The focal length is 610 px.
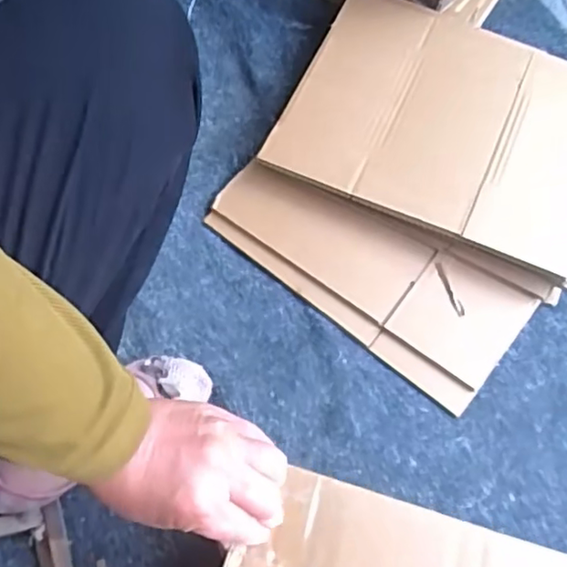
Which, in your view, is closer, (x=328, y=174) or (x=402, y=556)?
(x=402, y=556)

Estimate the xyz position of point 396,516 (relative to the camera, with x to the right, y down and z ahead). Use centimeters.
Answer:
(7.7, 15.8, 42.0)

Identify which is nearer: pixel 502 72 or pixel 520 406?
pixel 520 406

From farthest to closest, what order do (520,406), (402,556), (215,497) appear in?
(520,406)
(402,556)
(215,497)

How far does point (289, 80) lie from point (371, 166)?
221 millimetres

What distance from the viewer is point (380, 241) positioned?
760 millimetres

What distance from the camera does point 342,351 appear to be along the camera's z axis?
70.8cm

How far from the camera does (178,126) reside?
0.415 m

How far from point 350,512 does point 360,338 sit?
31.2 centimetres

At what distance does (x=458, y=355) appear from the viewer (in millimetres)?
702

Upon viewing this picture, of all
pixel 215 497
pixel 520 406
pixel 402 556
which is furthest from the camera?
pixel 520 406

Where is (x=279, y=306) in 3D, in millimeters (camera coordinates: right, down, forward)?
(-5, 27, 737)

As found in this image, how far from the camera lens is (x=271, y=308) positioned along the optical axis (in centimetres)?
73.7

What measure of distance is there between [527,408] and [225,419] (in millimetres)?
434

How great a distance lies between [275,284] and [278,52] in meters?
0.358

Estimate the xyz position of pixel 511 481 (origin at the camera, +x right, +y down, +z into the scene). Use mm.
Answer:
(244, 212, 663)

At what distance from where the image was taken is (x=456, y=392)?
0.692 metres

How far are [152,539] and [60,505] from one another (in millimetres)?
100

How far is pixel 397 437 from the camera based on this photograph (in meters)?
0.676

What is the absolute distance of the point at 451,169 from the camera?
727mm

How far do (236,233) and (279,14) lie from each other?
0.369 m

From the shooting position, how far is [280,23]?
2.921ft
